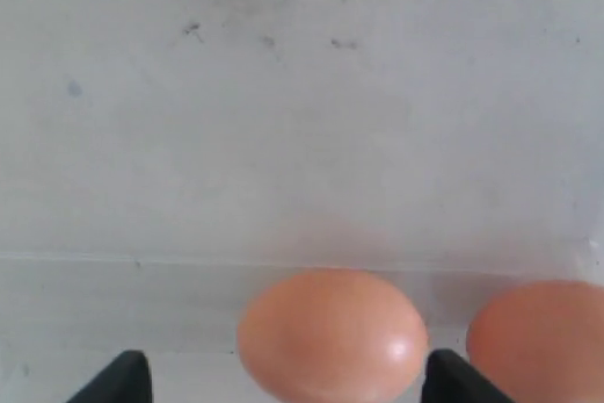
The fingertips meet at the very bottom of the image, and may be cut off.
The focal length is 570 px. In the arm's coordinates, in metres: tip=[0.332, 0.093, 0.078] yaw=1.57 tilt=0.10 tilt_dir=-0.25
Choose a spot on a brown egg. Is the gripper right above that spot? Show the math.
Brown egg: pixel (333, 339)
Where the gripper would land: (293, 228)
Offset right in the image ≈ 0.012 m
Offset up in the image ≈ -0.018 m
Image right, in the arm's axes = (cos(yaw), sin(yaw)) = (cos(1.57), sin(1.57)) = (0.001, 1.000)
Image up, in the arm's axes = (-sin(yaw), cos(yaw)) = (-1.000, 0.001)
Move = offset right × image right + offset up × image up = 0.012 × (0.001, 1.000) + (-0.018) × (-1.000, 0.001) = (0.018, 0.012) m
New position = tip + move = (0.332, 0.093) + (0.018, 0.012) = (0.350, 0.105) m
Distance to move = √(0.018² + 0.012²) = 0.022 m
Lined up (within 0.02 m)? 0.022 ≥ 0.02, so no
